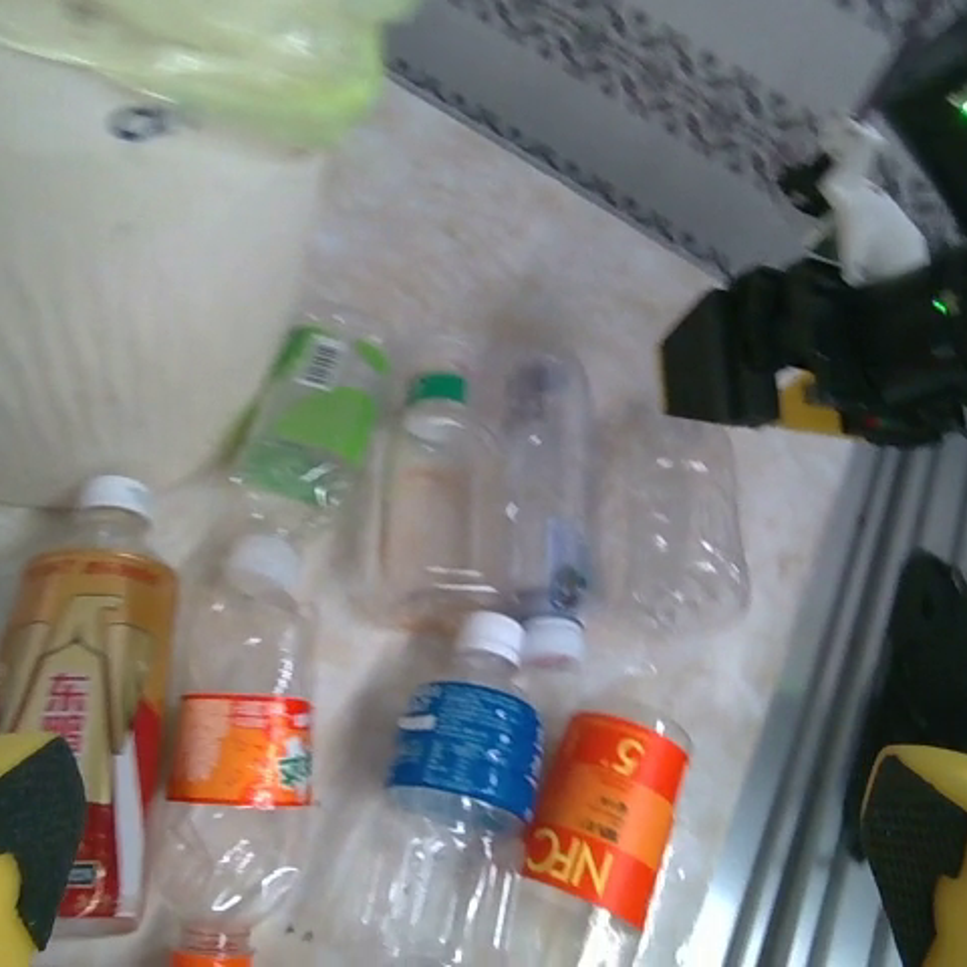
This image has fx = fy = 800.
On a slide of this picture viewed from its reverse side, which way from the gold-and-red bottle at pixel (83, 663) is the orange NFC bottle at pixel (597, 835), right or left?
left
If you cropped rows off the top of the photo one at a time, which of the orange NFC bottle at pixel (597, 835) or the gold-and-red bottle at pixel (83, 663) would disappear first?
the gold-and-red bottle
Suppose a haze effect is added that grows stronger toward the top of the picture; which of the orange NFC bottle at pixel (597, 835) or the gold-and-red bottle at pixel (83, 663) looks hazier?
the gold-and-red bottle
If a divider were set up midway between the orange NFC bottle at pixel (597, 835) and the gold-and-red bottle at pixel (83, 663), which compartment would the gold-and-red bottle at pixel (83, 663) end up in, from the camera's view: right or left?
left
